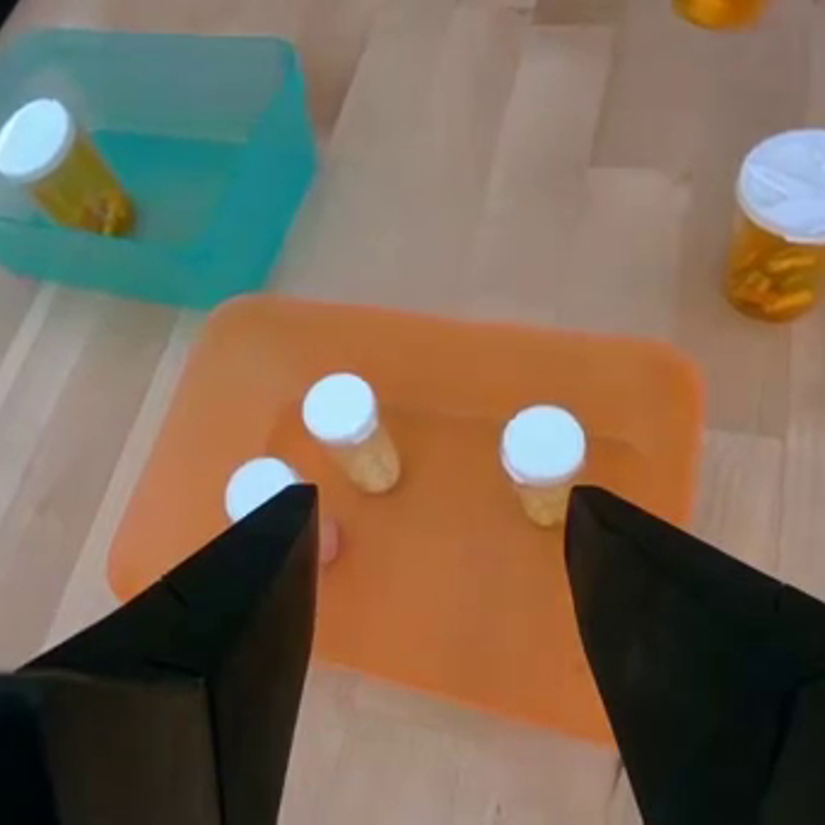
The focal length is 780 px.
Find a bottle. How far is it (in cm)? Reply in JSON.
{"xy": [809, 177], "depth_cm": 27.7}
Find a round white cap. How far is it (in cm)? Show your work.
Position in the image: (32, 141)
Opposite edges: (0, 174), (65, 109)
Apparent size = √((65 - 0)² + (174 - 109)²) = 92 px
Actual size ≈ 4.5 cm
Depth = focal length · actual size / apparent size = 780 · 4.5 / 92 = 38.2 cm
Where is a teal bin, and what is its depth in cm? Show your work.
Position in the image: (186, 100)
Opposite edges: (105, 290), (119, 35)
Apparent size = √((119 - 105)² + (290 - 35)²) = 255 px
Actual size ≈ 13.9 cm
Depth = focal length · actual size / apparent size = 780 · 13.9 / 255 = 42.5 cm
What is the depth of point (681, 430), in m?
0.274
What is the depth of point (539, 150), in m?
0.399
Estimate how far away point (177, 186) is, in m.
0.447
